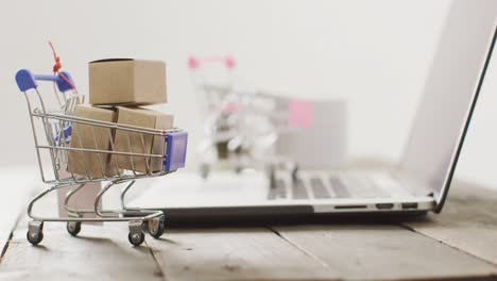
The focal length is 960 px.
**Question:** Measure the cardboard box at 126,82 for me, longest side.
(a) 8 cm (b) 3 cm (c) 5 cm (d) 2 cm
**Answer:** c

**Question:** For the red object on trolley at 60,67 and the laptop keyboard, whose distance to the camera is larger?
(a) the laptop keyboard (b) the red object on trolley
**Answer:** a

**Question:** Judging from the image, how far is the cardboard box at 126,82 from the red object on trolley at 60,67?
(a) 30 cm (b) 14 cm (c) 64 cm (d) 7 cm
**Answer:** d

